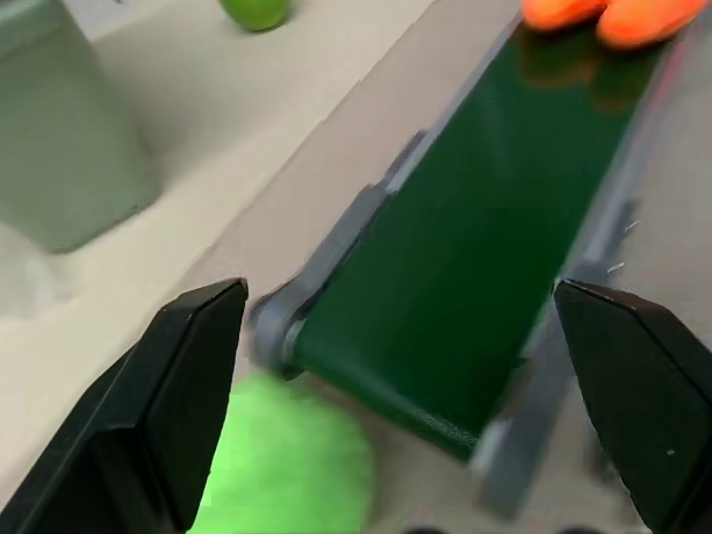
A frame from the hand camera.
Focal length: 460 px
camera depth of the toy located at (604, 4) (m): 0.233
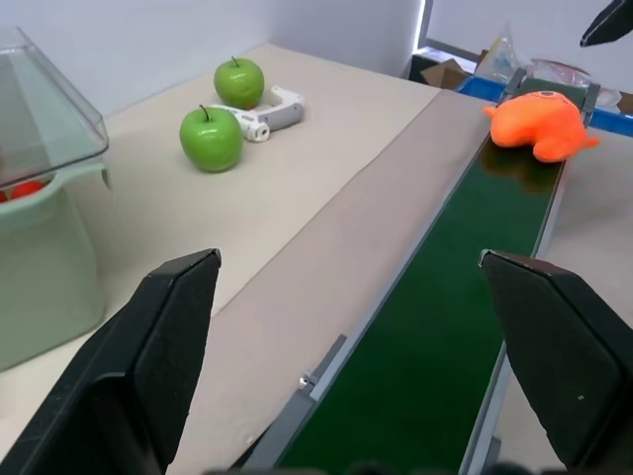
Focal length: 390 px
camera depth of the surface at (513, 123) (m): 0.397
